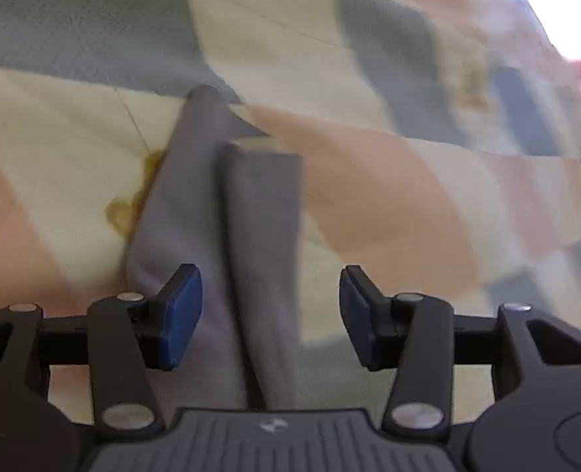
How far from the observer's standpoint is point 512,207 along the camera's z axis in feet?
1.34

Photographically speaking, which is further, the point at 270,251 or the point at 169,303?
the point at 270,251

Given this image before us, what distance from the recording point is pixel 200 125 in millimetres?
187

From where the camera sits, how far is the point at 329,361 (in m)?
0.22

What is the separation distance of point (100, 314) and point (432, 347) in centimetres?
6.5

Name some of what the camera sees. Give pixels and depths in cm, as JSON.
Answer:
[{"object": "grey garment", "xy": [262, 236], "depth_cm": 19.0}]

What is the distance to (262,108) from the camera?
0.22 m

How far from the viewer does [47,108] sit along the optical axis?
14.6 centimetres

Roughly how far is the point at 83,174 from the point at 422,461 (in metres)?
0.14

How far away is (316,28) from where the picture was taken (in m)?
0.25

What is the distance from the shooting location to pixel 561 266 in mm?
489

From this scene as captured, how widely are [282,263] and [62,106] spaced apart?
4.01 inches

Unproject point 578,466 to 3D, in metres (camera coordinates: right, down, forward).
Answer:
(0.036, 0.031, 0.049)

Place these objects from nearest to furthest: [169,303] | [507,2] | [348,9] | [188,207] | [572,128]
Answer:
[169,303] < [188,207] < [348,9] < [507,2] < [572,128]

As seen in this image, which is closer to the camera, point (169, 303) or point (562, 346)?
point (562, 346)

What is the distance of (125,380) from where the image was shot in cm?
7.3

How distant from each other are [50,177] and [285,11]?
0.501ft

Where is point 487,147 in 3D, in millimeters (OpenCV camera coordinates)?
(169, -72, 393)
